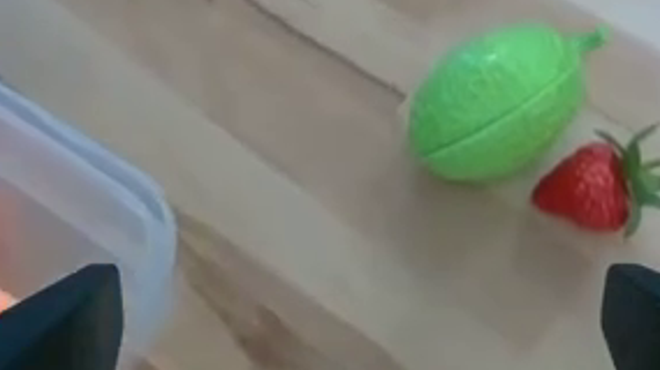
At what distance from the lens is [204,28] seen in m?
0.338

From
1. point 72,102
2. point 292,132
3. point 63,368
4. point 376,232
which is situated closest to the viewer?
point 63,368

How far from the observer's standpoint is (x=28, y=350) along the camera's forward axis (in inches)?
3.00

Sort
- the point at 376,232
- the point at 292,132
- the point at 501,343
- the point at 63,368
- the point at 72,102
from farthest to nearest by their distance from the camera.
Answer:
1. the point at 72,102
2. the point at 292,132
3. the point at 376,232
4. the point at 501,343
5. the point at 63,368

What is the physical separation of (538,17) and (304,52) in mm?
100

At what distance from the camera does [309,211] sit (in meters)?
0.299

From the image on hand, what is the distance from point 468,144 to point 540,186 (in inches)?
1.51

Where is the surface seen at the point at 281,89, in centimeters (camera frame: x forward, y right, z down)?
(32.1, -2.1, -4.1)

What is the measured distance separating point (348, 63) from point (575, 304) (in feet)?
0.436

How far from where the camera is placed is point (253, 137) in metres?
0.315

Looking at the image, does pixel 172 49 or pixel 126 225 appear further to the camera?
pixel 172 49

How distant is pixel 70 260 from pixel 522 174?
184 millimetres

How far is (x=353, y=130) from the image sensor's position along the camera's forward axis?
30.9 cm

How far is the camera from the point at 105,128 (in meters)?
0.326

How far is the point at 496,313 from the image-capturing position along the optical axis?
10.84 inches

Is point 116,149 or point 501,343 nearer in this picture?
point 501,343

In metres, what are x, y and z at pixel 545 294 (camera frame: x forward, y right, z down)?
(0.275, 0.078, 0.040)

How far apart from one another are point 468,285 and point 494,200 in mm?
35

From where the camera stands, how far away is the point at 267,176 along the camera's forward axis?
0.308 metres

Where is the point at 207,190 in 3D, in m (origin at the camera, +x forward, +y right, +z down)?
(0.309, -0.050, 0.002)

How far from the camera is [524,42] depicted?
0.270 meters

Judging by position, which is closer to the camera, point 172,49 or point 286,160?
point 286,160

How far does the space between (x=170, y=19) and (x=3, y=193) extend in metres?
0.106
